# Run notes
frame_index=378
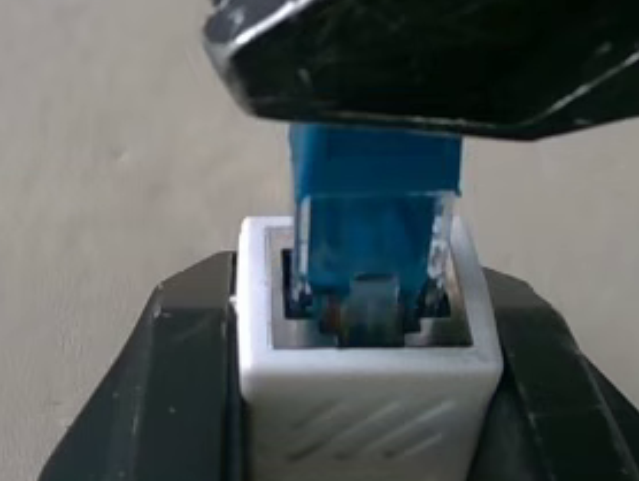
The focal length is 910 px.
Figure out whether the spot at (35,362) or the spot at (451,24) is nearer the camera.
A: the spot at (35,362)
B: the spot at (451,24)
B
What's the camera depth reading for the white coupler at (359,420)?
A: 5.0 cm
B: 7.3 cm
B
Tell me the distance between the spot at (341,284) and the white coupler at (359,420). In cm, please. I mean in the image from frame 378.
1.1 cm
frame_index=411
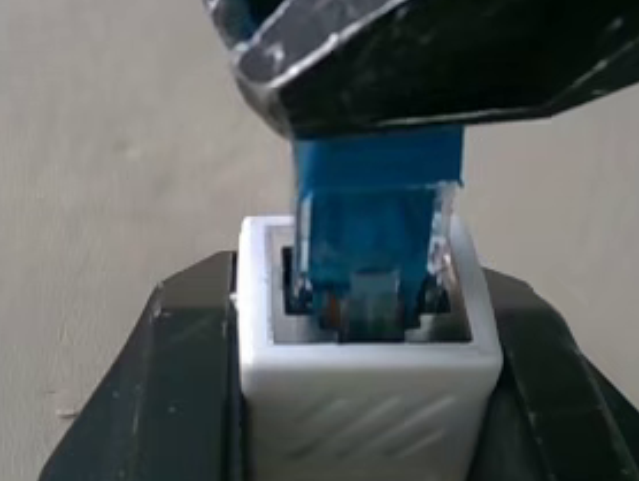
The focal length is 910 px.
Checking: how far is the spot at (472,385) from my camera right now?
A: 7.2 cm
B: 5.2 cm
A
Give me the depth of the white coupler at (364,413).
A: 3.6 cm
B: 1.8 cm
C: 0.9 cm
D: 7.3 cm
D
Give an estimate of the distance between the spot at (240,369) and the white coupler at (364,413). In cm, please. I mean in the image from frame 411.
1.0 cm
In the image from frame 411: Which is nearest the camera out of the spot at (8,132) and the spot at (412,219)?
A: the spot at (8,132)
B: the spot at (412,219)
B
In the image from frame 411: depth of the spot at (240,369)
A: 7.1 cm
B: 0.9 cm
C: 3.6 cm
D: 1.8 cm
A
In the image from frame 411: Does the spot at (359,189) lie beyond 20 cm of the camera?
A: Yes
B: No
B
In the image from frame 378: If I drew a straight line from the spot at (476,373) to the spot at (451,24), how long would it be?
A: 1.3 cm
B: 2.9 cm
B
